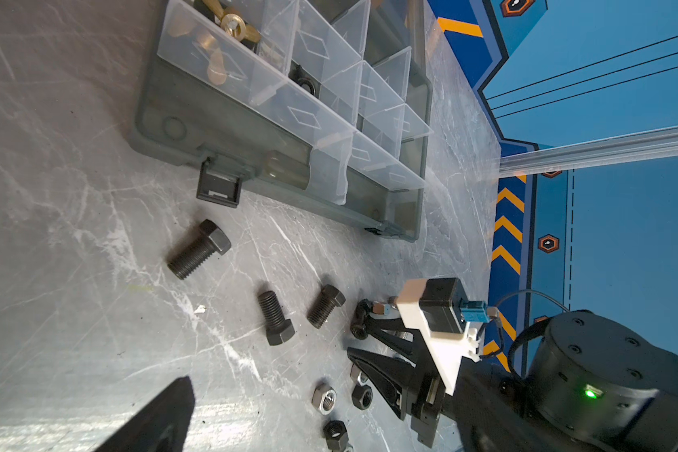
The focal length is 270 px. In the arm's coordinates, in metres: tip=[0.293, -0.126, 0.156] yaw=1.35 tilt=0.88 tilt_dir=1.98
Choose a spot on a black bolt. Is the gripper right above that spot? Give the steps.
Black bolt: pixel (211, 241)
Spot straight below the gripper: (182, 314)
Gap right in the picture: about 0.011 m
Gap up in the picture: about 0.050 m
Picture right, in the arm's axes = (cos(yaw), sin(yaw)) = (cos(1.35), sin(1.35)) = (0.219, 0.976)
Picture up, in the arm's axes = (-sin(yaw), cos(yaw)) = (-0.976, 0.219)
Move = gap right * picture right + gap up * picture up = 0.011 * (0.219, 0.976) + 0.050 * (-0.976, 0.219) = (-0.046, 0.022) m
New position = tip + move = (0.293, -0.126) + (-0.046, 0.022) = (0.247, -0.104) m
Distance to move = sqrt((-0.046)^2 + 0.022^2) = 0.051 m
Lined up (within 0.02 m)? 0.051 >= 0.02, so no
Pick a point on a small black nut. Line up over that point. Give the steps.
Small black nut: pixel (335, 433)
Spot straight below the gripper: (182, 314)
Gap right in the picture: about 0.153 m
Gap up in the picture: about -0.149 m
Picture right, in the arm's axes = (cos(yaw), sin(yaw)) = (cos(1.35), sin(1.35)) = (0.219, 0.976)
Picture up, in the arm's axes = (-sin(yaw), cos(yaw)) = (-0.976, 0.219)
Move = gap right * picture right + gap up * picture up = 0.153 * (0.219, 0.976) + (-0.149) * (-0.976, 0.219) = (0.179, 0.117) m
New position = tip + move = (0.293, -0.126) + (0.179, 0.117) = (0.472, -0.009) m
Distance to move = sqrt(0.179^2 + 0.117^2) = 0.214 m
Lined up already (within 0.02 m)? 0.214 >= 0.02, so no
